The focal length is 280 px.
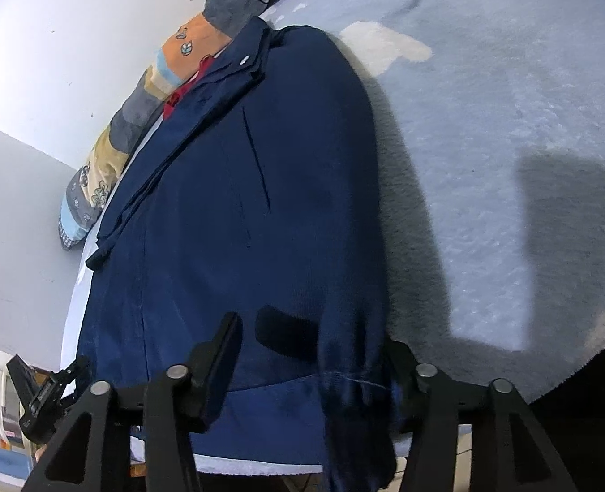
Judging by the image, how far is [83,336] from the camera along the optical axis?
1.057 feet

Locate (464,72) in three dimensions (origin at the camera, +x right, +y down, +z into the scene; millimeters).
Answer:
(89, -94, 110)

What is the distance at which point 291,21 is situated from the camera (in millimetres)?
302

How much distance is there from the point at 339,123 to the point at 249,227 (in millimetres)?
79

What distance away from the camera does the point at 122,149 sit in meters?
0.66

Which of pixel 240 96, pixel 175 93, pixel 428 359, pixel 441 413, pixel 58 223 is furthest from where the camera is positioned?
pixel 58 223

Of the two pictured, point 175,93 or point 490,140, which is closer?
point 490,140

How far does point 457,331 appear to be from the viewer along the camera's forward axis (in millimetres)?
84

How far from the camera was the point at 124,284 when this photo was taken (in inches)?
10.94

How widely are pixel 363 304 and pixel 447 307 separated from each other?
0.03 m

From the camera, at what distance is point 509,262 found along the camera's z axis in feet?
0.26

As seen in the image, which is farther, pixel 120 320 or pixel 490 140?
pixel 120 320

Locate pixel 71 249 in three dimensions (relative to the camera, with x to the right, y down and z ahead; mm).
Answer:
(-1003, 13, 899)

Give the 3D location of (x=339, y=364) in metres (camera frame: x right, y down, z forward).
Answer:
(0.013, 0.041, 0.089)

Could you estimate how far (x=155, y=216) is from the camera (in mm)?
262

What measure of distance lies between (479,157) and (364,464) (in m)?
0.13

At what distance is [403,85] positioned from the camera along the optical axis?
13.4 centimetres

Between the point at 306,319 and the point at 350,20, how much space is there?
268 millimetres

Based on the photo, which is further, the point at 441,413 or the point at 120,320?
the point at 120,320

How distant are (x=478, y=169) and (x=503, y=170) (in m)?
0.01

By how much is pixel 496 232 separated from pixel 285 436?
0.13 m

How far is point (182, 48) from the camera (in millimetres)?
499

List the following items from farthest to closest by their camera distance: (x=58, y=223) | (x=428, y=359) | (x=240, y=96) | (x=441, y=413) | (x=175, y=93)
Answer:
(x=58, y=223) → (x=175, y=93) → (x=240, y=96) → (x=428, y=359) → (x=441, y=413)
